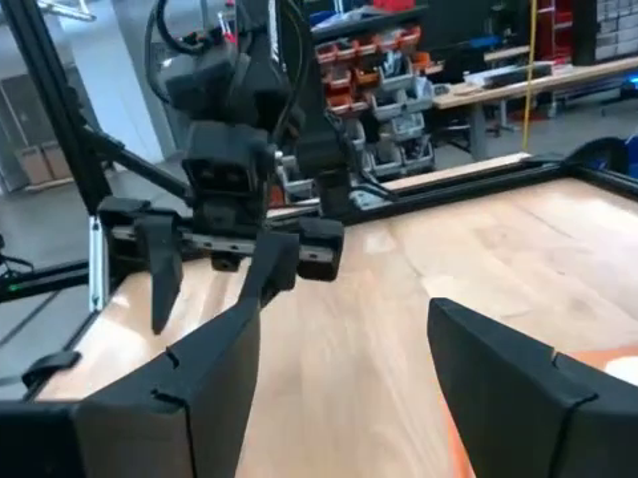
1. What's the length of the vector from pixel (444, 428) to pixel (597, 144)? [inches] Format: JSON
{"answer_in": 22.4}
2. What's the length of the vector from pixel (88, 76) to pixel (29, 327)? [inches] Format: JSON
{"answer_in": 138.7}
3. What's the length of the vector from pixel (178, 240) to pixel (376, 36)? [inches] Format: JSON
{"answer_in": 81.2}
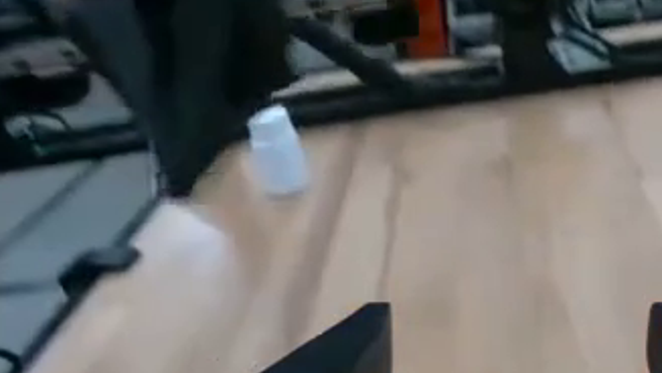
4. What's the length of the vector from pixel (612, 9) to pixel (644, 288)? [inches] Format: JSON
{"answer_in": 80.2}
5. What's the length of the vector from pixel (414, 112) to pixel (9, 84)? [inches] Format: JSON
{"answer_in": 17.6}
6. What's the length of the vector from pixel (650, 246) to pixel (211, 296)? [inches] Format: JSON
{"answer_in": 11.8}
